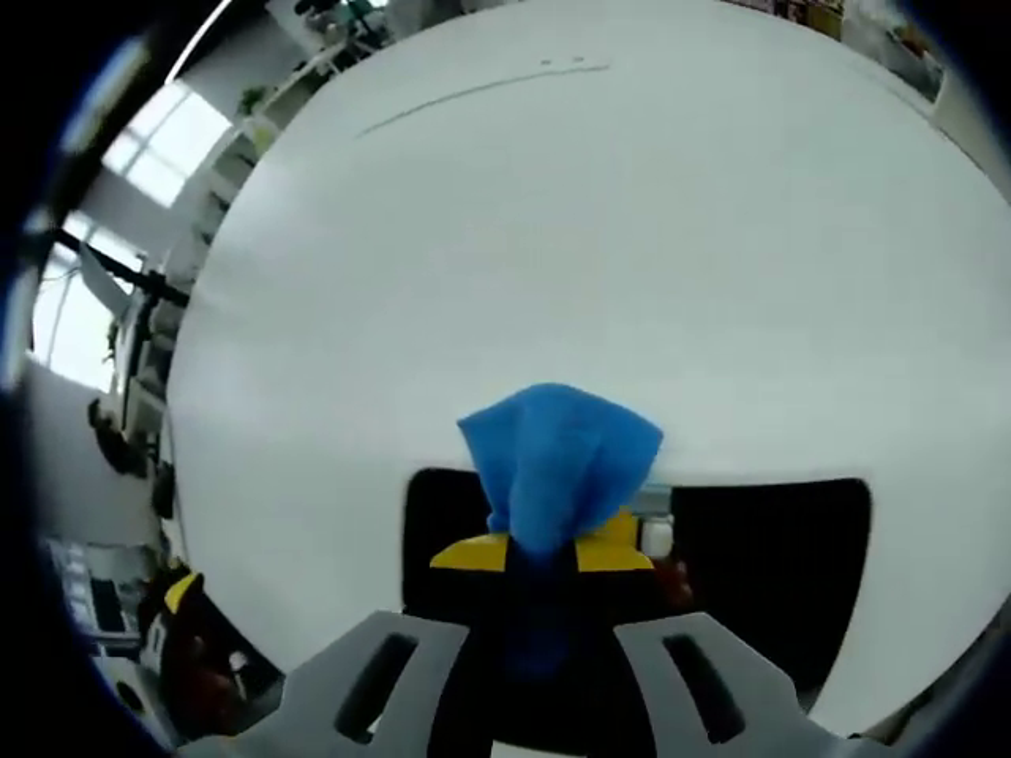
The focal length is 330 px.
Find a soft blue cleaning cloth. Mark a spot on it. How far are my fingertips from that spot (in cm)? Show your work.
Where the fingertips would meet: at (552, 522), depth ≈ 12.8 cm
Soft blue cleaning cloth: at (559, 454), depth ≈ 10.1 cm
Forward = object depth − fingertip depth = 10.1 − 12.8 = -2.7 cm
Right of the fingertips ≈ 0.0 cm
Down from the fingertips ≈ -3.5 cm
Straight-line distance = √(forward² + right² + down²) = √((-2.7)² + 0.0² + (-3.5)²) = 4.4 cm
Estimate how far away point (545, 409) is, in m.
0.106
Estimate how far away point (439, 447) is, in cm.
15.6
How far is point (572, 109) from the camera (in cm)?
19.1
